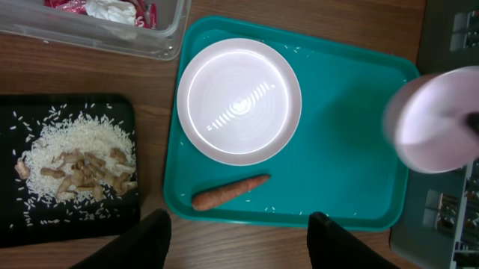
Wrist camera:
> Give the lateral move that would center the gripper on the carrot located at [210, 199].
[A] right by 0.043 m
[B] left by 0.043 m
B
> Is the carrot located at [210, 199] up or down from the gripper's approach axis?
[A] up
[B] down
B
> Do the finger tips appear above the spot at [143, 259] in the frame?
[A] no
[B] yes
B
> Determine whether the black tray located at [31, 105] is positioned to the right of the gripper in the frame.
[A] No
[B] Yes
A
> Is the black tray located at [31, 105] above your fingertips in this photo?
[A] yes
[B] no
A
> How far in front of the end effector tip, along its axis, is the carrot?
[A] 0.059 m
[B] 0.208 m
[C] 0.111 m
B
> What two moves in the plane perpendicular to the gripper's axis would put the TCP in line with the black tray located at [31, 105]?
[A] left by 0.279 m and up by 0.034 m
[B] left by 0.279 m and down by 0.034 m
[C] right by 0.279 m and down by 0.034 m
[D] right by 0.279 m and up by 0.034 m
B
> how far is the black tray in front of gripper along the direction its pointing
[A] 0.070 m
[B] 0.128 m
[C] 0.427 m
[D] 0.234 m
D
